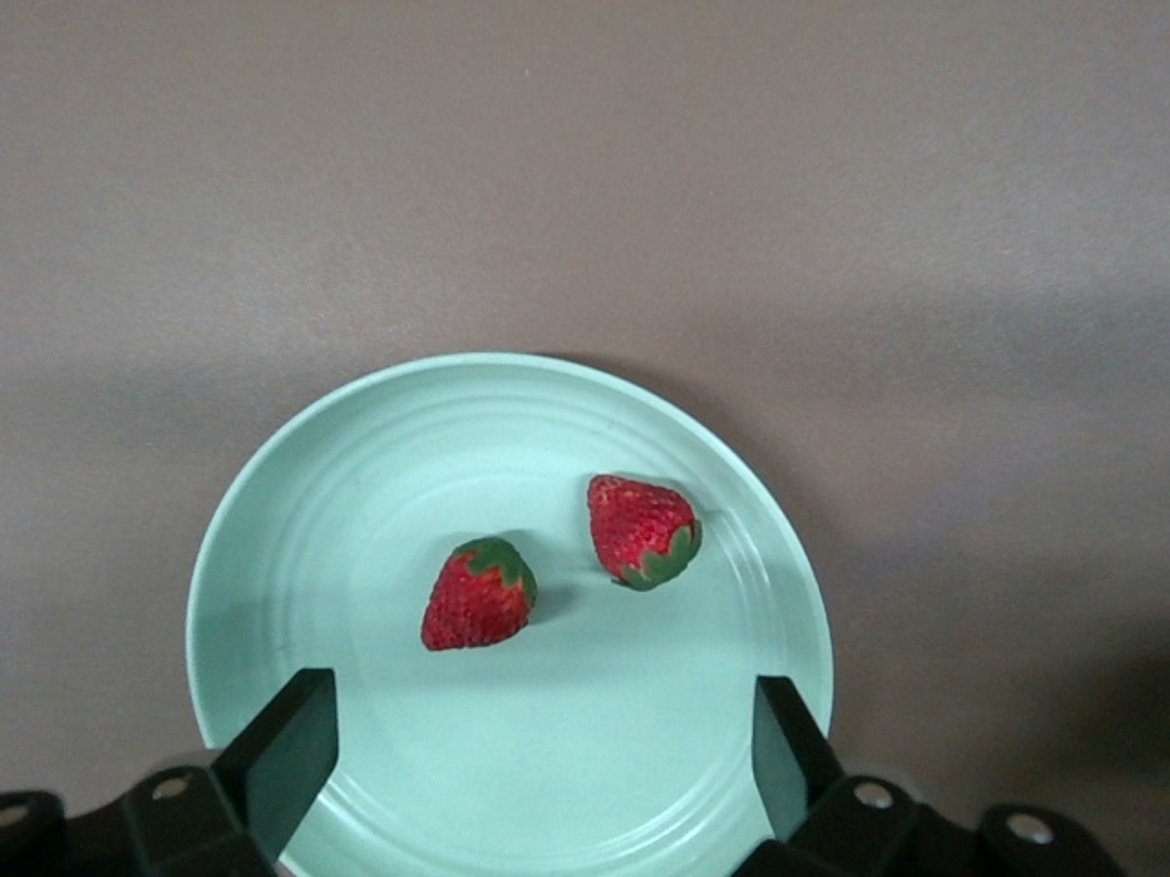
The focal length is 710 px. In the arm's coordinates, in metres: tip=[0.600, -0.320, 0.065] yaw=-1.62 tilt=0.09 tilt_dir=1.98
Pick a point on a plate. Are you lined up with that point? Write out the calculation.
Plate: pixel (574, 748)
Going straight down, the gripper lands at: (576, 610)
Offset right in the picture ≈ -0.002 m
Offset up in the picture ≈ -0.049 m
Picture right, in the arm's axes = (cos(yaw), sin(yaw)) = (cos(-1.62), sin(-1.62)) = (-0.049, -0.999)
Picture up, in the arm's axes = (-sin(yaw), cos(yaw)) = (0.999, -0.049)
Move = offset right × picture right + offset up × picture up = -0.002 × (-0.049, -0.999) + (-0.049) × (0.999, -0.049) = (-0.049, 0.004) m
Goal = tip + move = (0.600, -0.320) + (-0.049, 0.004) = (0.551, -0.316) m
Distance to move = √((-0.049)² + 0.004²) = 0.049 m
Lined up (within 0.02 m)? 0.049 ≥ 0.02, so no
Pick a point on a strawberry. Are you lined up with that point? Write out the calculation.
Strawberry: pixel (485, 589)
Going straight down, the gripper lands at: (576, 610)
Offset right in the picture ≈ -0.024 m
Offset up in the picture ≈ 0.017 m
Picture right, in the arm's axes = (cos(yaw), sin(yaw)) = (cos(-1.62), sin(-1.62)) = (-0.049, -0.999)
Picture up, in the arm's axes = (-sin(yaw), cos(yaw)) = (0.999, -0.049)
Move = offset right × picture right + offset up × picture up = -0.024 × (-0.049, -0.999) + 0.017 × (0.999, -0.049) = (0.018, 0.023) m
Goal = tip + move = (0.600, -0.320) + (0.018, 0.023) = (0.618, -0.297) m
Distance to move = √(0.018² + 0.023²) = 0.029 m
Lined up (within 0.02 m)? 0.029 ≥ 0.02, so no
